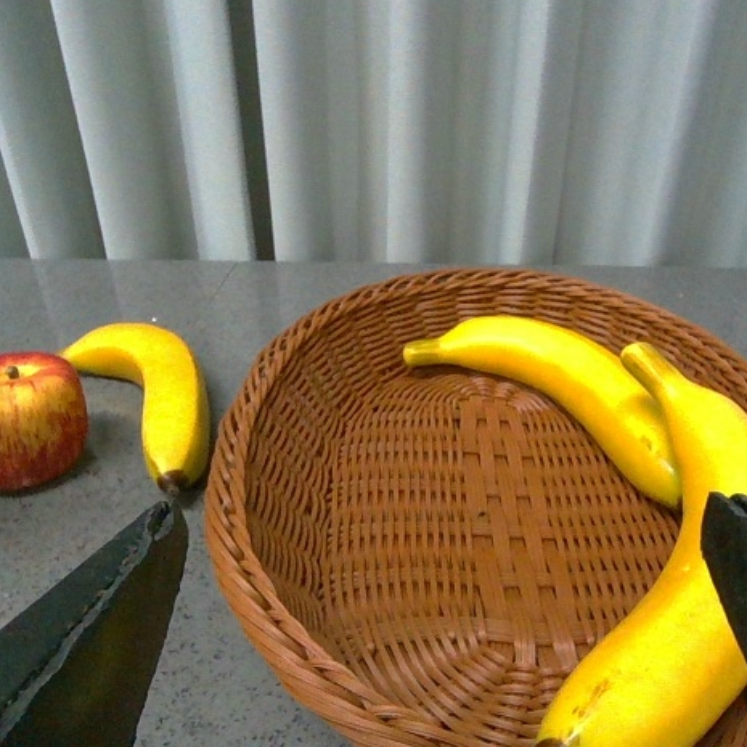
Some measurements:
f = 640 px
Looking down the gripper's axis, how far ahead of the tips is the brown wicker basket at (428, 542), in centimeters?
Counting only the direction the gripper points, the brown wicker basket at (428, 542) is ahead of the jaw tips by 14 cm.
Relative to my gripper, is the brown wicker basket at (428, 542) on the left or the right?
The side of the gripper that the brown wicker basket at (428, 542) is on is the right.
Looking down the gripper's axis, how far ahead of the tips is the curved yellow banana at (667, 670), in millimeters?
The forward distance from the fingertips along the approach axis to the curved yellow banana at (667, 670) is 44 mm.
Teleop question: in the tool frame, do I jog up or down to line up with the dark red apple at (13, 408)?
In gripper coordinates, pointing straight at the dark red apple at (13, 408) requires the gripper to move down.
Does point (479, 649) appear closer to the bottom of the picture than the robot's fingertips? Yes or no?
Yes.
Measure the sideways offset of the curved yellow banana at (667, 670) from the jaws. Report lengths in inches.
In the left-right direction, the curved yellow banana at (667, 670) is displaced from the claw by 3 in right.
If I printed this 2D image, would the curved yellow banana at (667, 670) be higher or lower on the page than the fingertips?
The curved yellow banana at (667, 670) is lower in the 2D image.
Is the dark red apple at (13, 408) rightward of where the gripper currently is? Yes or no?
no
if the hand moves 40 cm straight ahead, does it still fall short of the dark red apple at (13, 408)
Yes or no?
no
